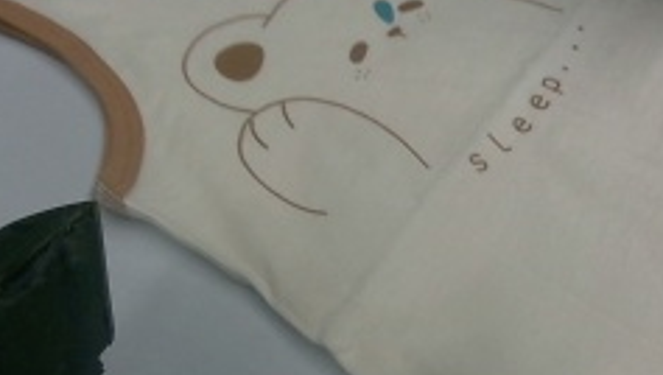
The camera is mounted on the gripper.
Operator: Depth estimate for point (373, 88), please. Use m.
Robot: 0.251 m, roughly.
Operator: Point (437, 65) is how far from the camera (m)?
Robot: Close to 0.260 m.
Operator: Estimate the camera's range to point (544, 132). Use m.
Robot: 0.238 m.
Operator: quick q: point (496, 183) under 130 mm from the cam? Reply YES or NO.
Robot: NO
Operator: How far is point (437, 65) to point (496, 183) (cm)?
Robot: 6.5 cm or so.
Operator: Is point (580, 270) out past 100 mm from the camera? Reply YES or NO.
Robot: YES
